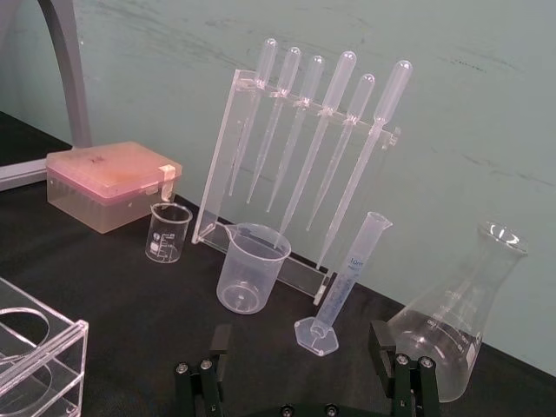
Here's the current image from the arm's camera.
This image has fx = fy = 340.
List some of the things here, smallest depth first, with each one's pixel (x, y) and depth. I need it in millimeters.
1. plastic transfer pipette: [398, 79]; 273 mm
2. glass erlenmeyer flask: [445, 324]; 279 mm
3. plastic transfer pipette: [347, 62]; 281 mm
4. plastic transfer pipette: [361, 95]; 303 mm
5. plastic transfer pipette: [314, 73]; 304 mm
6. plastic transfer pipette: [268, 54]; 310 mm
7. plastic transfer pipette: [317, 334]; 311 mm
8. clear plastic beaker: [169, 222]; 314 mm
9. clear plastic beaker: [255, 255]; 315 mm
10. plastic transfer pipette: [288, 71]; 316 mm
11. pink plastic box: [107, 188]; 328 mm
12. clear acrylic holder: [217, 209]; 398 mm

